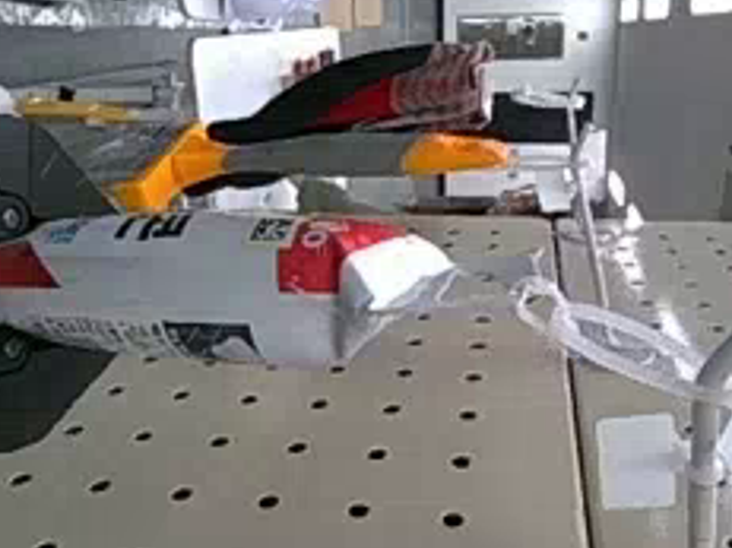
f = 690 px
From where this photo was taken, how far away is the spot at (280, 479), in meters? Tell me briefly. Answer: I'd say 0.228 m.
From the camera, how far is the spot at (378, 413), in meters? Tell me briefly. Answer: Somewhere near 0.263 m.
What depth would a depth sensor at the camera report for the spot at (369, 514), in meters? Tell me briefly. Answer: Approximately 0.211 m.
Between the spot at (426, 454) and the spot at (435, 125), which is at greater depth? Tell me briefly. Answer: The farther one is the spot at (435, 125).
